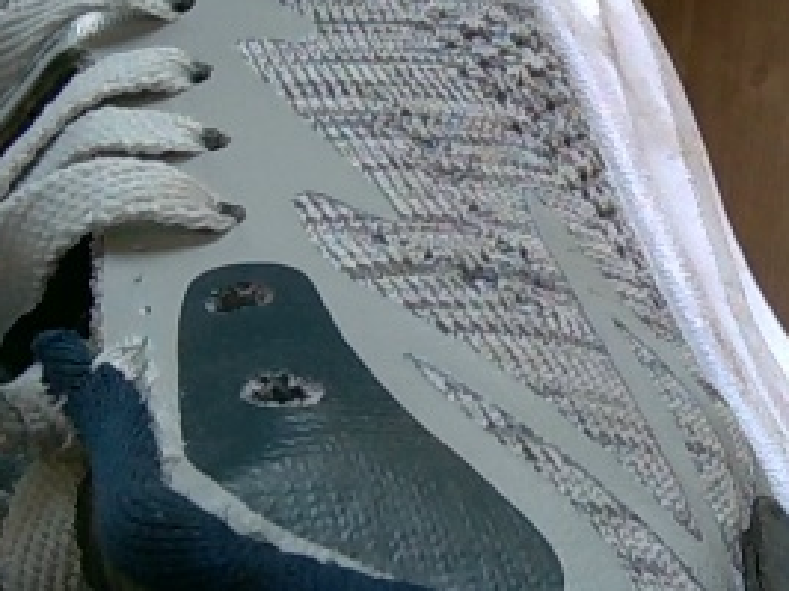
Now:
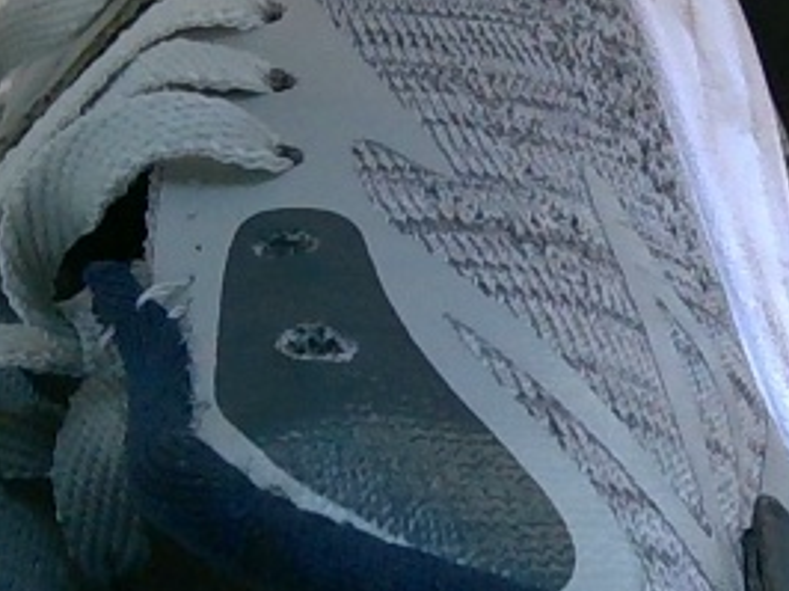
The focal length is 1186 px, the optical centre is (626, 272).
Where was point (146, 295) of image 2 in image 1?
on the gripper
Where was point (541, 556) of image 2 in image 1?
on the gripper
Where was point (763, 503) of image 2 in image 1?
on the gripper
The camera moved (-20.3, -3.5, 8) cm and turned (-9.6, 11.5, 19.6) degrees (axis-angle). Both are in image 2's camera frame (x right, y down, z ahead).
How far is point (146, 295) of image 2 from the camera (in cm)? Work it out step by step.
In image 1: it moves with the camera, so can't triangulate
Depth ≈ 8.7 cm
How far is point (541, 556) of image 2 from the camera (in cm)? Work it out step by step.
In image 1: it moves with the camera, so can't triangulate
Depth ≈ 7.1 cm
